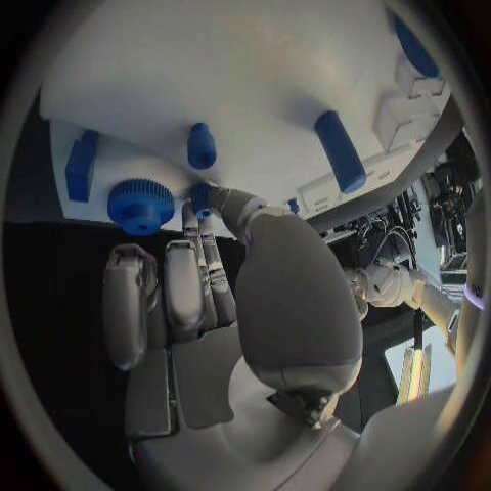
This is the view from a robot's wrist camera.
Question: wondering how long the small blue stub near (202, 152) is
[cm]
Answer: 1.8 cm

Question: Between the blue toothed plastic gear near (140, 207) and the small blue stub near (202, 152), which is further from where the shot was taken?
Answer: the blue toothed plastic gear

